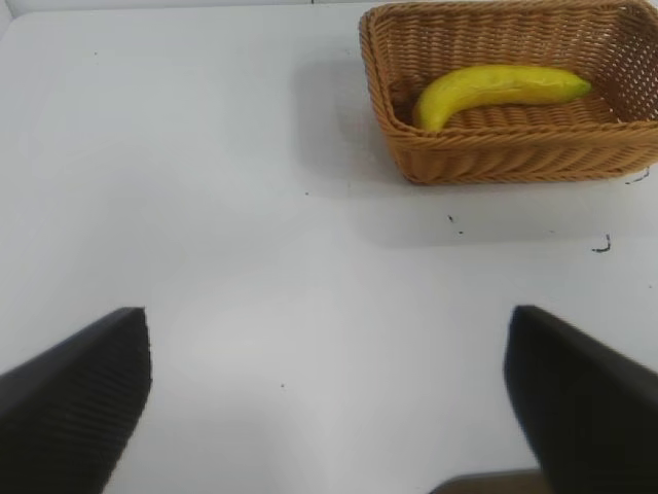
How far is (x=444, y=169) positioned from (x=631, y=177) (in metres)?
0.19

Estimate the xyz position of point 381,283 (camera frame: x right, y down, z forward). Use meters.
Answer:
(0.037, 0.040, 0.418)

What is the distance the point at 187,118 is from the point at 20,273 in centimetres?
21.2

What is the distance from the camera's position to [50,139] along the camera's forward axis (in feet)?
1.68

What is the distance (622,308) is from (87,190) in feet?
1.49

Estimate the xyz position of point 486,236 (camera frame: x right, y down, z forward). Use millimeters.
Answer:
(128, 2, 449)

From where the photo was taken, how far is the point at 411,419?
1.164 feet

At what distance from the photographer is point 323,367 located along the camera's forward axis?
37.4 centimetres

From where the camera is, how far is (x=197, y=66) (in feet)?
1.93

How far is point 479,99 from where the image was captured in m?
0.51

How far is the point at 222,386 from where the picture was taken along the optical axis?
0.36 metres

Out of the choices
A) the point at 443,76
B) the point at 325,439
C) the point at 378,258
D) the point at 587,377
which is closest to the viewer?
the point at 587,377

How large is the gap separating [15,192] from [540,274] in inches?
17.76

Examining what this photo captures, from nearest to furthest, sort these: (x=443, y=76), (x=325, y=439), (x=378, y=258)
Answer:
1. (x=325, y=439)
2. (x=378, y=258)
3. (x=443, y=76)

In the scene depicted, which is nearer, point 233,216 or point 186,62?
point 233,216

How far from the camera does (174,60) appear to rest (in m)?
0.59

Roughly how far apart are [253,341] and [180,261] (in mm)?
94

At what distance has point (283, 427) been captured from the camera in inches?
13.72

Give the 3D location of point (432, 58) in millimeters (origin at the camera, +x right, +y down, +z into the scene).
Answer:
(98, -178, 542)

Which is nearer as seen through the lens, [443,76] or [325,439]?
[325,439]

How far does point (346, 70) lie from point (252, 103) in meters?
0.12

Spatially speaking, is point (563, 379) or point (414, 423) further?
point (414, 423)

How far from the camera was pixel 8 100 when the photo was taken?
54.9 cm
